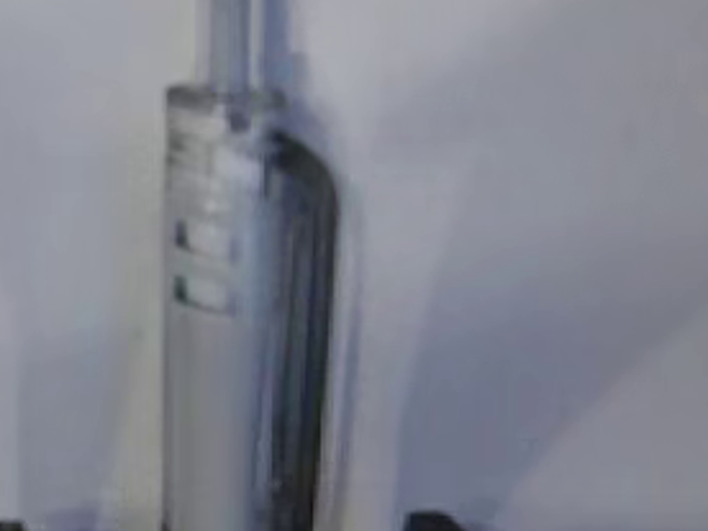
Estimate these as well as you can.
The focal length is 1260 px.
How far is the spot at x=232, y=373 from me, looking through this camera?
=> 4.5in
How far is the spot at x=616, y=201 from me, looking through this camera?
=> 4.7in
How far is the spot at x=203, y=506 from me, looking through this camera?
=> 4.6in
How far is the spot at x=198, y=416 from me, looking through this camera?
=> 4.5in
How far is the spot at x=109, y=439 from me, looking through this camera?
=> 4.9in
How far is the spot at x=670, y=386 from me, looking through this camera?
=> 4.9in
Let me know the depth of the spot at x=214, y=173.
=> 4.3in
